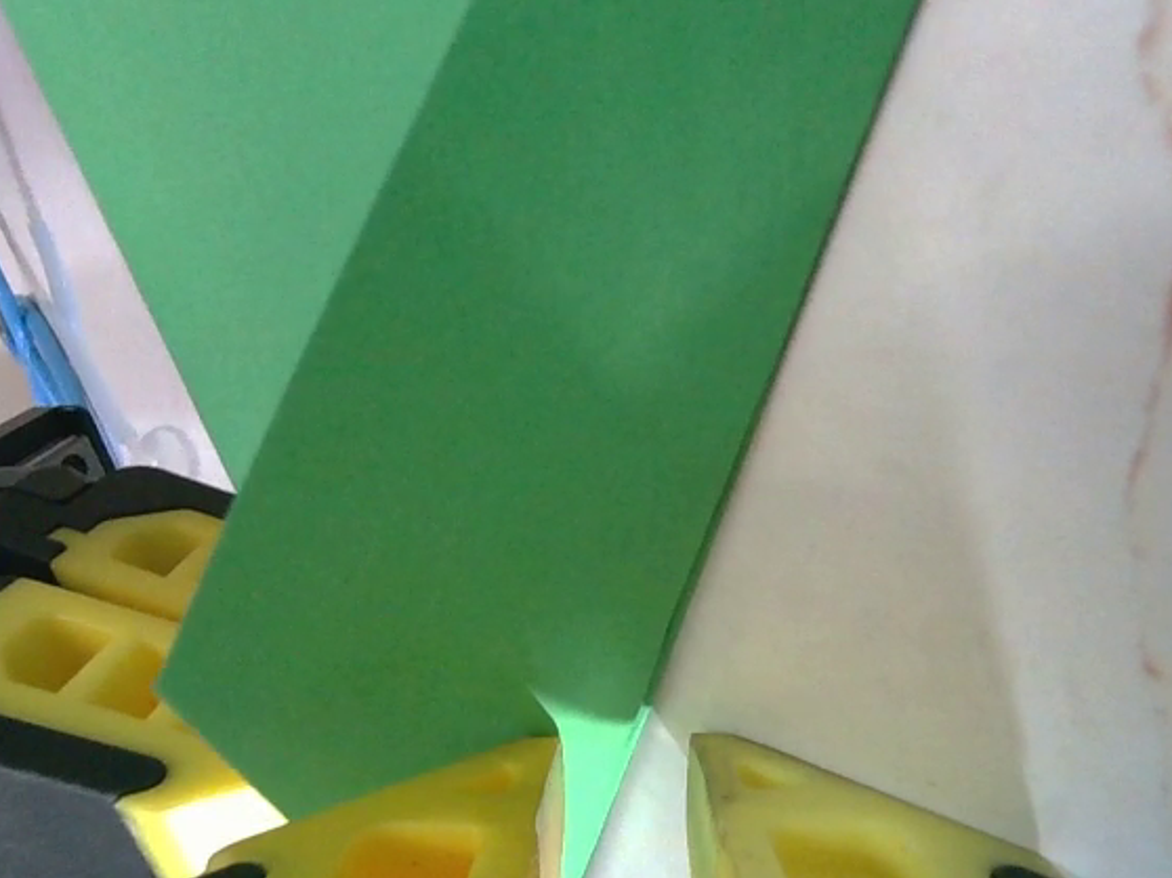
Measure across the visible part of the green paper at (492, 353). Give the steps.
Real size ≈ 3.8 cm
Endpoints: (335, 294), (741, 449)
Size in the image = √((741 - 335)² + (449 - 294)²) = 435 px
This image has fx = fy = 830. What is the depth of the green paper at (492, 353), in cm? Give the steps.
Distance from the camera = focal length × real size / size in the image = 830 × 3.8 / 435 = 7.3 cm
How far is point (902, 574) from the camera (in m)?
0.065
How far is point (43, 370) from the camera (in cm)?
41.7
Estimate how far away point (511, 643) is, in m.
0.087
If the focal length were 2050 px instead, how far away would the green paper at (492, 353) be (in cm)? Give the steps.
Distance from the camera = focal length × real size / size in the image = 2050 × 3.8 / 435 = 17.9 cm
